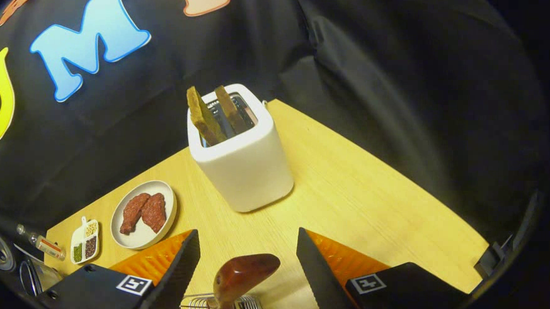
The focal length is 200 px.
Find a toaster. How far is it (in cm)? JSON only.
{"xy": [243, 155], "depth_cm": 25.0}
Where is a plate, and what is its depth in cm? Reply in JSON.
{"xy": [139, 240], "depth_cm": 34.6}
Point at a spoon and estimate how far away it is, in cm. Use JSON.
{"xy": [237, 284], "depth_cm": 9.1}
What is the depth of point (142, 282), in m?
0.061
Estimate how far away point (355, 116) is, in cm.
70.0
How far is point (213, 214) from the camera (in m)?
0.355
